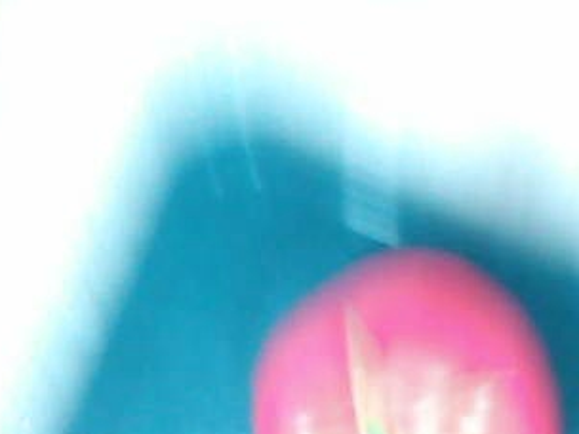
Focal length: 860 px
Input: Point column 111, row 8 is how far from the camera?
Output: The range from the camera to point column 111, row 8 is 11 inches.
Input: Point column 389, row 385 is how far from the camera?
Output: The range from the camera to point column 389, row 385 is 8 inches.
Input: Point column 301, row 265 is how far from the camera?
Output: The range from the camera to point column 301, row 265 is 10 inches.
